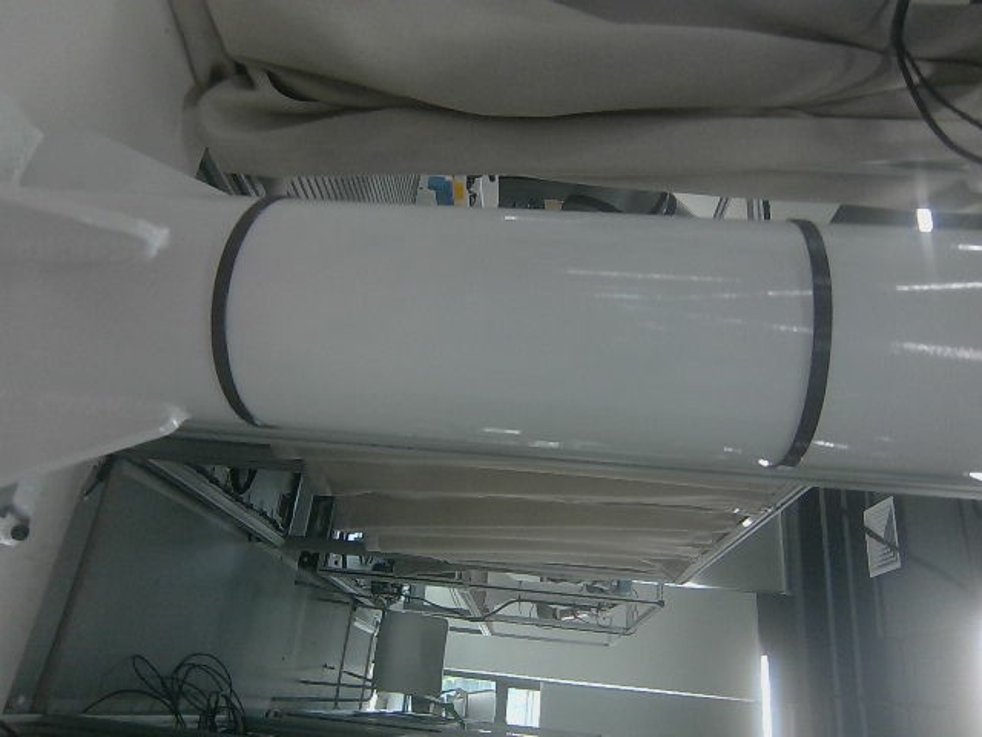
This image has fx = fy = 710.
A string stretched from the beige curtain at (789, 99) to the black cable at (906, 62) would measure 10.3 centimetres.
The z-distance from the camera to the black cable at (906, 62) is 63.9 centimetres.
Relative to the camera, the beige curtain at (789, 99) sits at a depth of 66.2 centimetres.
